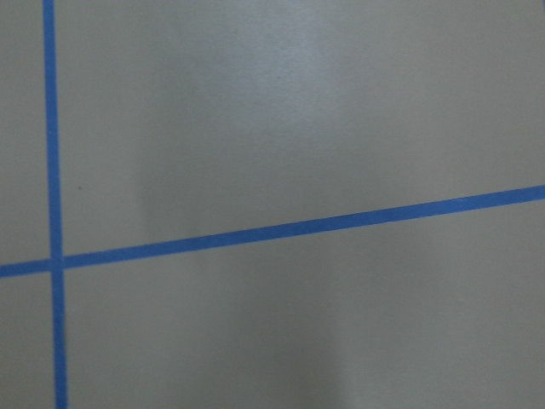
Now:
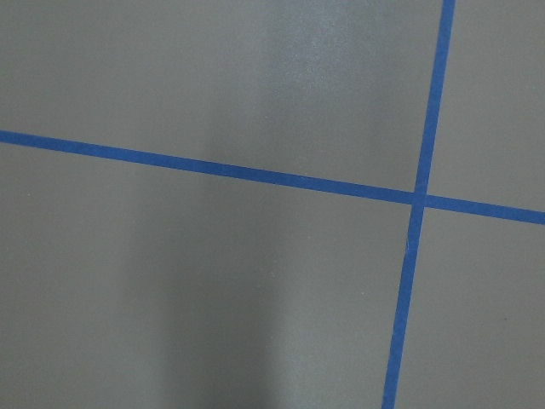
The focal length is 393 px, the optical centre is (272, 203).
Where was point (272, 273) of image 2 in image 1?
[459, 315]
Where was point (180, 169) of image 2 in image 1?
[321, 232]
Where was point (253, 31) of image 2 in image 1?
[351, 69]
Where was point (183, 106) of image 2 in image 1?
[303, 164]
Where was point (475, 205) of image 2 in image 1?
out of view
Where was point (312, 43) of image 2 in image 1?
[416, 62]
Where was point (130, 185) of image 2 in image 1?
[273, 264]
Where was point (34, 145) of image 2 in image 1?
[157, 253]
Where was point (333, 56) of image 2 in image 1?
[441, 69]
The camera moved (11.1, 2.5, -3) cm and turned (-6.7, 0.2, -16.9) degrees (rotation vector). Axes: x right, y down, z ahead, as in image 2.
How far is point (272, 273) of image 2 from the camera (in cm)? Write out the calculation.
Same point in image 1: (459, 315)
Lens distortion: small
With the camera's turn undone = (459, 315) rotated by (6.7, -0.2, 16.9) degrees = (419, 314)
Parallax in x = 419 - 272 = 147 px
Pixels from centre = 419 - 272 = 147 px
Depth = (focal length × move right - pixels from centre × move ahead) / parallax = (393 × 11.1 - 147 × (-3)) / 147 = (4362.3 - (-441)) / 147 = 4803.3 / 147 = 32.7 cm
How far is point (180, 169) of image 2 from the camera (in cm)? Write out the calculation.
Same point in image 1: (321, 232)
Lens distortion: small
With the camera's turn undone = (321, 232) rotated by (6.7, -0.2, 16.9) degrees = (316, 199)
Parallax in x = 316 - 180 = 136 px
Pixels from centre = 316 - 272 = 44 px
Depth = (focal length × move right - pixels from centre × move ahead) / parallax = (393 × 11.1 - 44 × (-3)) / 136 = (4362.3 - (-132)) / 136 = 4494.3 / 136 = 33.0 cm
